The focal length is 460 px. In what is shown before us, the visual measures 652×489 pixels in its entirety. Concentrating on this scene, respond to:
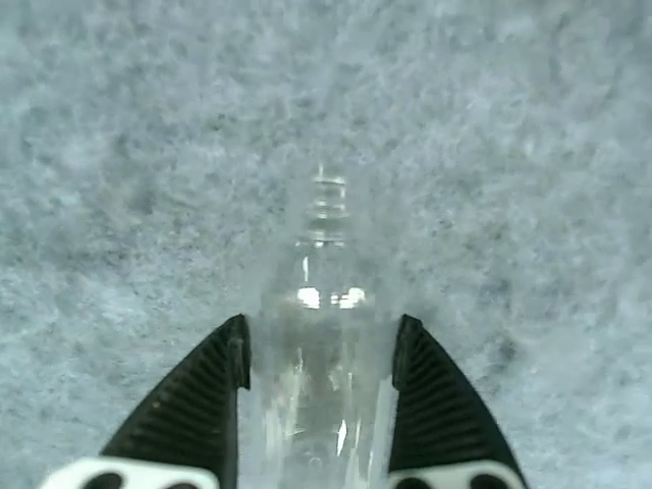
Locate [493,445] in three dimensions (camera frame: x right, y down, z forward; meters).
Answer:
(0.029, 0.037, 0.085)

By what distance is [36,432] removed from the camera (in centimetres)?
15.3

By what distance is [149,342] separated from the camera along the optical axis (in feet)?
0.430

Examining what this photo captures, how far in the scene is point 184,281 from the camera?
11.9 centimetres

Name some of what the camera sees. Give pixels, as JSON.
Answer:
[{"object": "bottle", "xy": [325, 397]}]

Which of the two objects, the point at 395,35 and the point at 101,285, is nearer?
the point at 395,35

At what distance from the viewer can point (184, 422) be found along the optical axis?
87mm

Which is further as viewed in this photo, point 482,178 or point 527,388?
point 527,388

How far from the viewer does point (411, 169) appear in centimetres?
10.4

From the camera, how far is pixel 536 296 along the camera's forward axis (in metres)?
0.129

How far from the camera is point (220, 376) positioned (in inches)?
3.93

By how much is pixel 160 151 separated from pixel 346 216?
0.044m

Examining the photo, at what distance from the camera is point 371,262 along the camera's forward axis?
119 mm

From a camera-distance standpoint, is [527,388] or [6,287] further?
[527,388]

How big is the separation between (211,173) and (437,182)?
0.169ft

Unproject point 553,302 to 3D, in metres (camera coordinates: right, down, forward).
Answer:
(0.061, 0.016, 0.130)

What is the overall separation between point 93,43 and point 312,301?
73 mm

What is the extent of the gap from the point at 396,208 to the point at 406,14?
4.2cm
